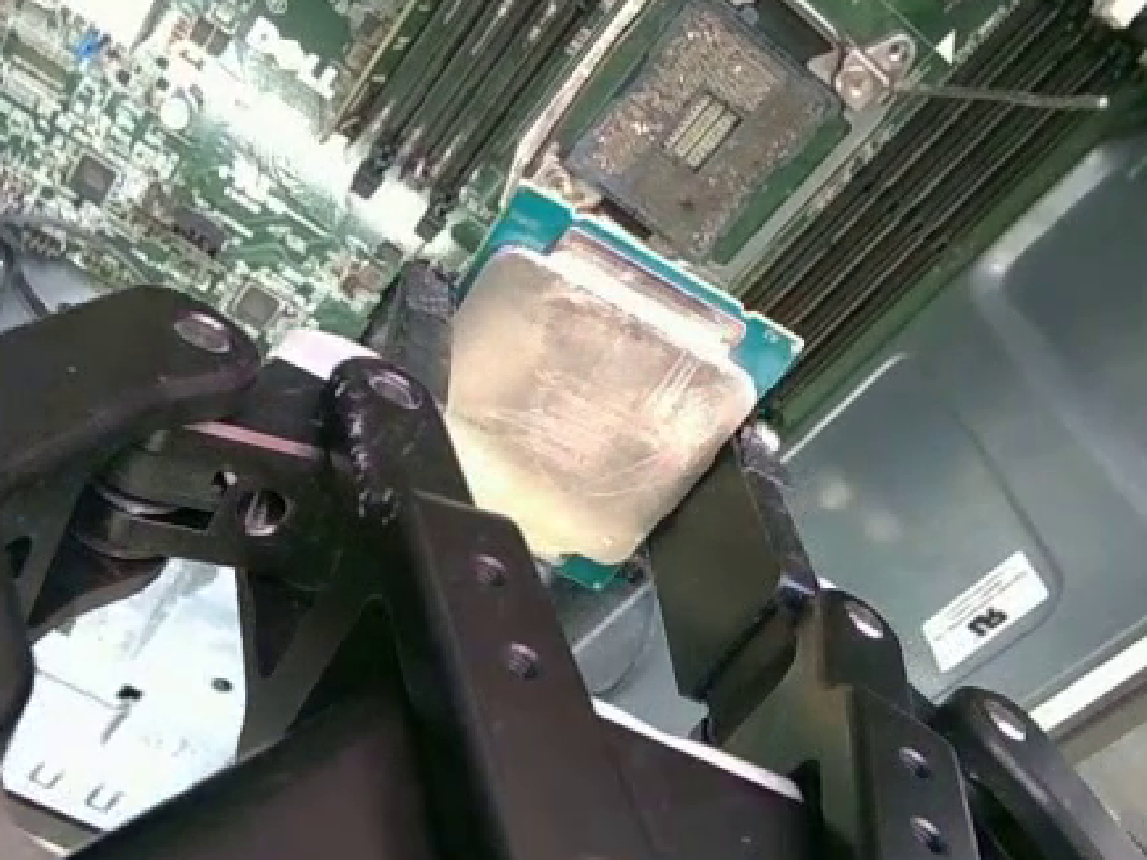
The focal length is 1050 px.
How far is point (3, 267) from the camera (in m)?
0.318
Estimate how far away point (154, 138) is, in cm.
29.2
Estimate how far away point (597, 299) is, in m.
0.135
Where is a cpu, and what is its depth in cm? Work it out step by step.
Position in the image: (597, 399)
Opposite edges: (454, 318), (705, 469)
Size in the image = √((705 − 454)² + (469 − 318)²) = 293 px
Actual size ≈ 4.2 cm
Depth = focal length × actual size / size in the image = 1050 × 4.2 / 293 = 15.1 cm
